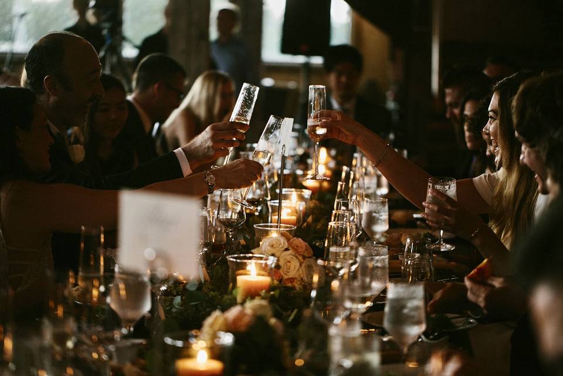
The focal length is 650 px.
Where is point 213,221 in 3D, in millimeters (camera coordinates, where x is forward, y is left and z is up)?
(2100, 221, -109)

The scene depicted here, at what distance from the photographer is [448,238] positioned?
3.08m

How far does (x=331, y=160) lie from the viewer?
15.5 ft

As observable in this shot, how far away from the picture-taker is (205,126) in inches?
198

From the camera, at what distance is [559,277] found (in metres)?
0.95

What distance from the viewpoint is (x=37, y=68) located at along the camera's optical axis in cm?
257

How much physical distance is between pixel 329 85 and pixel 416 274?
4.65m

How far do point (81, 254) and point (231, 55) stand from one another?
678 centimetres

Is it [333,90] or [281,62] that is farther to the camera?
[281,62]

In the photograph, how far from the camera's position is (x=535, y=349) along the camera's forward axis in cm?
181

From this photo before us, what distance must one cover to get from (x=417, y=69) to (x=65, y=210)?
759 centimetres

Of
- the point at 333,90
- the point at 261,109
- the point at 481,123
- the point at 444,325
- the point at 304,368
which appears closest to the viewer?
the point at 304,368

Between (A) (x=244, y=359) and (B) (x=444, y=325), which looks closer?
(A) (x=244, y=359)

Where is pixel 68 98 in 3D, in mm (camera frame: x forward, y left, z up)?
(2629, 863, 361)

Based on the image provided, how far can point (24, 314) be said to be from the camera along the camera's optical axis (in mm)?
1805

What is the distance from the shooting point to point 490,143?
10.0ft

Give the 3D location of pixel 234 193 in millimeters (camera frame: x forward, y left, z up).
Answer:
(2367, 170, -20)

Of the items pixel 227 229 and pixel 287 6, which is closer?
pixel 227 229

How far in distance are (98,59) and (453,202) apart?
1.55 metres

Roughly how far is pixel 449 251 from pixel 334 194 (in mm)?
922

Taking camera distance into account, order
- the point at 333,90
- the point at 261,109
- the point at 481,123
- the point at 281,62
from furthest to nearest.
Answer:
the point at 281,62
the point at 261,109
the point at 333,90
the point at 481,123

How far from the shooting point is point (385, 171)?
271 centimetres

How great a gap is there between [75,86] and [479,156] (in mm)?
2441
